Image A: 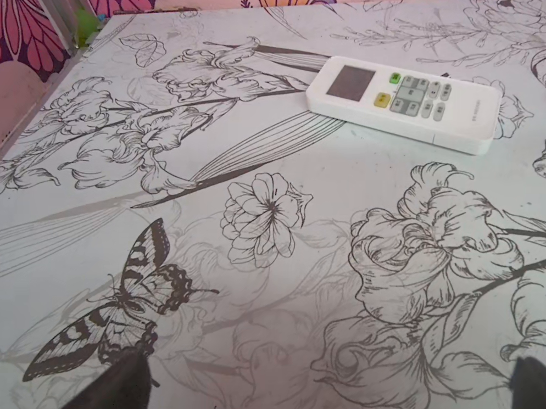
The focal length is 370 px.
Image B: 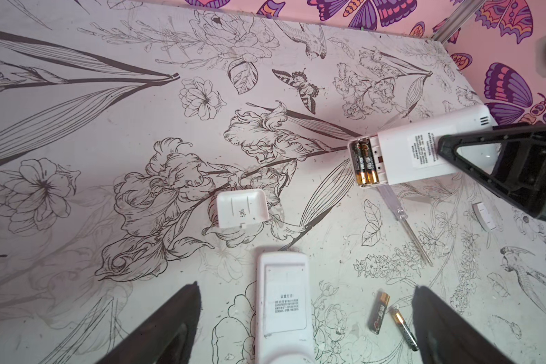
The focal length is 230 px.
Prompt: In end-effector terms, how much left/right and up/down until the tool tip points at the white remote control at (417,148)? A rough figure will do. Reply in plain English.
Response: The offset is 110 millimetres to the right and 3 millimetres up.

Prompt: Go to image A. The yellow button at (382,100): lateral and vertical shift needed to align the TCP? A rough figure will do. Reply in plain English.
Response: 42 millimetres to the right and 12 millimetres up should do it.

